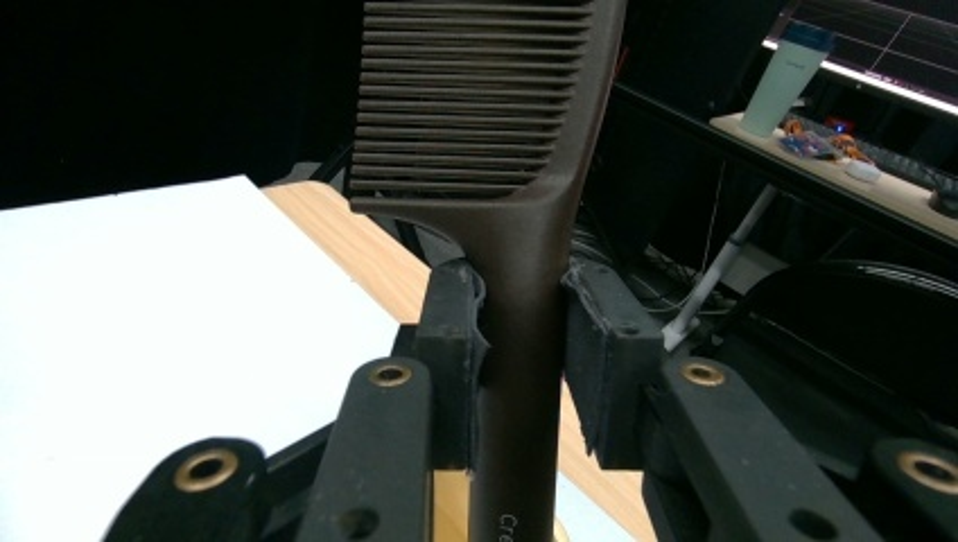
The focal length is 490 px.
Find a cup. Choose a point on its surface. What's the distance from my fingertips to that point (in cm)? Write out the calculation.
Where the fingertips would meet: pixel (517, 298), depth ≈ 11.2 cm
Cup: pixel (807, 41), depth ≈ 88.9 cm
Ahead = object depth − fingertip depth = 88.9 − 11.2 = 77.7 cm
Right of the fingertips ≈ 59.3 cm
Down from the fingertips ≈ -42.4 cm
Straight-line distance = √(ahead² + right² + down²) = √(77.7² + 59.3² + (-42.4)²) = 106.5 cm
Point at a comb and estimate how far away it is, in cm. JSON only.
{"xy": [486, 73], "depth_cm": 7.8}
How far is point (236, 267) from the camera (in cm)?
41.2
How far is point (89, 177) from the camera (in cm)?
102.1
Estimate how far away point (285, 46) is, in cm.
119.9
